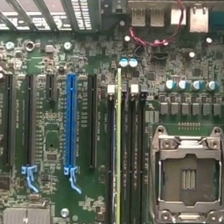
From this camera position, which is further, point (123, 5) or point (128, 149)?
point (128, 149)

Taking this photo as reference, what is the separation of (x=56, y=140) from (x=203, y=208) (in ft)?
0.52

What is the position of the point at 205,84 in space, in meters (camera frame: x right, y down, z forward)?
(0.092, -0.027, 0.312)

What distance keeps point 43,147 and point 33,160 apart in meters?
0.02

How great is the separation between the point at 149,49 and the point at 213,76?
69 mm

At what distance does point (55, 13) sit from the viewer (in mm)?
260

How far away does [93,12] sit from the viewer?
25.3 cm

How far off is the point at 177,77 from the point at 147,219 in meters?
0.14

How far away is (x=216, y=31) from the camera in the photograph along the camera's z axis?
1.033ft

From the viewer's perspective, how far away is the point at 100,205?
12.05 inches

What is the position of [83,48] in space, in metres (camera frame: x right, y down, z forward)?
(-0.029, -0.063, 0.313)

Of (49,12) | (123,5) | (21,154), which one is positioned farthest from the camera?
(21,154)

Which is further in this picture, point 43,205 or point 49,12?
point 43,205

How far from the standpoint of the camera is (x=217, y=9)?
0.972 feet

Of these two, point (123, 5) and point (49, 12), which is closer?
point (49, 12)

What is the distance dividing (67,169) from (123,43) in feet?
0.45

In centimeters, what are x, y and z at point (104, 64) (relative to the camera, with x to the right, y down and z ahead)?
(-0.7, -4.7, 31.2)

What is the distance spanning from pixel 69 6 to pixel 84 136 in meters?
0.12

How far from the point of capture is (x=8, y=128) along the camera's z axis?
0.30 m

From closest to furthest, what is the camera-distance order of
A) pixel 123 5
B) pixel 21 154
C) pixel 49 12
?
1. pixel 49 12
2. pixel 123 5
3. pixel 21 154

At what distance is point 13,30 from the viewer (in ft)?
1.01

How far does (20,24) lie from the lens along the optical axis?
286mm

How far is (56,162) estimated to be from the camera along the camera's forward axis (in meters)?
0.31
